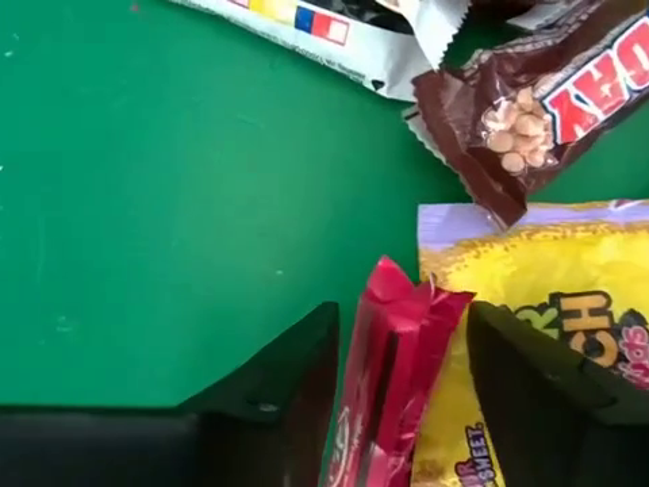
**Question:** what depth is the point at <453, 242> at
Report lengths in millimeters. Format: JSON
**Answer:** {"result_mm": 113}

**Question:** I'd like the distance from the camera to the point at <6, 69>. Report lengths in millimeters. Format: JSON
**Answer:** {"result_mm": 134}

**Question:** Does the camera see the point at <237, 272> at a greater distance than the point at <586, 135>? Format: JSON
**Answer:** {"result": true}

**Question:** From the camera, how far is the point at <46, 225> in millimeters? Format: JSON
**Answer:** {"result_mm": 130}

